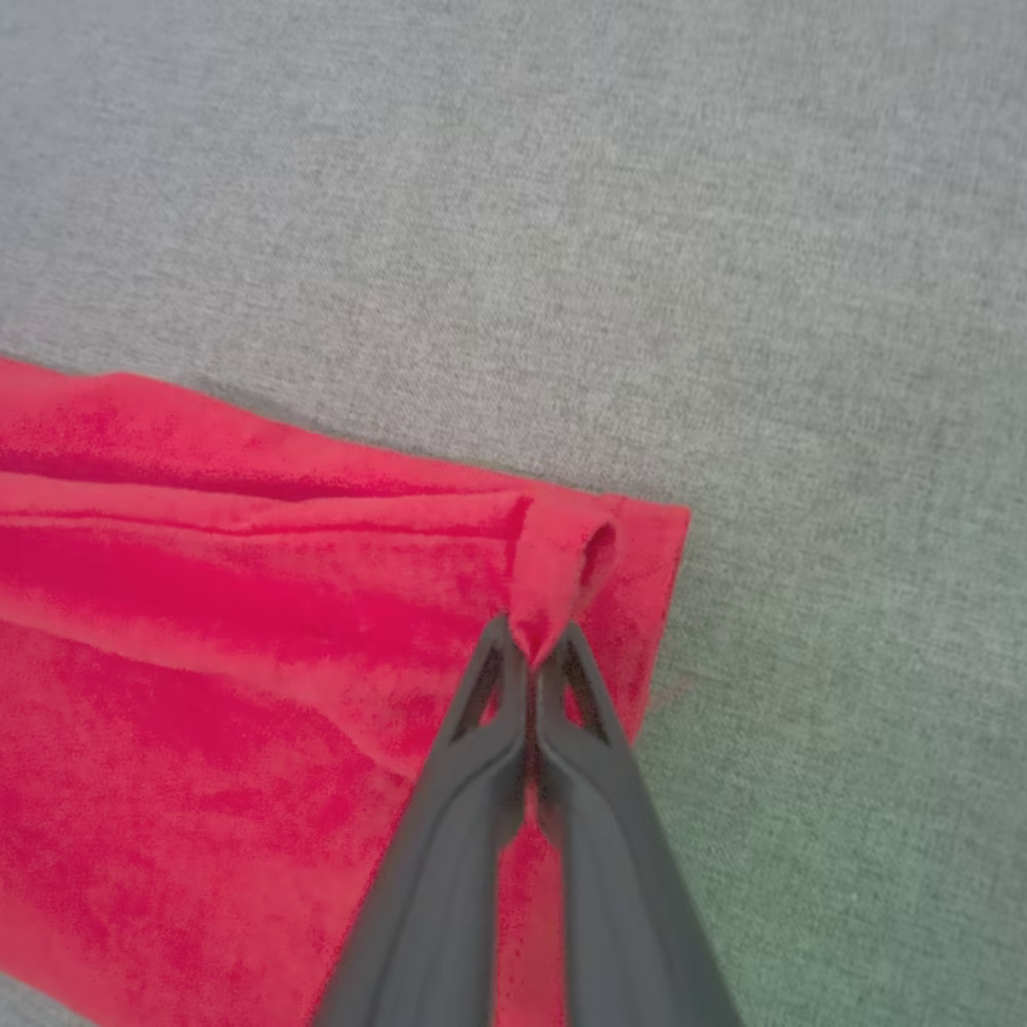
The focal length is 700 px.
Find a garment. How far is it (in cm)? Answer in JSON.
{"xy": [44, 618], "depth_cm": 14.8}
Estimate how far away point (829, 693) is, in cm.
13.2
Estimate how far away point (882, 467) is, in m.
0.140
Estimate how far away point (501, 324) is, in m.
0.161
